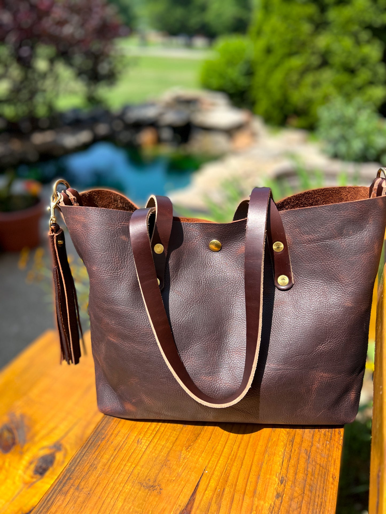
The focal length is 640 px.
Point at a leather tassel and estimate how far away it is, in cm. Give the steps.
Pixel: (65, 299)
Opposite edges: (55, 223), (73, 363)
Size in pixels = √((73 - 55)² + (363 - 223)²) = 141 px
True size ≈ 17.6 cm
Depth = focal length × true size / size in pixels = 640 × 17.6 / 141 = 79.9 cm
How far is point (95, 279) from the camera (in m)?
0.735
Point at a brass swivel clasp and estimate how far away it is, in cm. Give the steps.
Pixel: (55, 200)
Opposite edges: (49, 225), (61, 178)
Size in pixels = √((61 - 49)² + (225 - 178)²) = 49 px
True size ≈ 5.7 cm
Depth = focal length × true size / size in pixels = 640 × 5.7 / 49 = 74.4 cm
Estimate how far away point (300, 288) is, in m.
0.710
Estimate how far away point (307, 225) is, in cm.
69.8
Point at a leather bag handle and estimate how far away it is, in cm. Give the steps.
Pixel: (251, 295)
Opposite edges: (198, 402), (256, 187)
Size in pixels = √((256 - 198)² + (402 - 187)²) = 223 px
True size ≈ 24.2 cm
Depth = focal length × true size / size in pixels = 640 × 24.2 / 223 = 69.5 cm
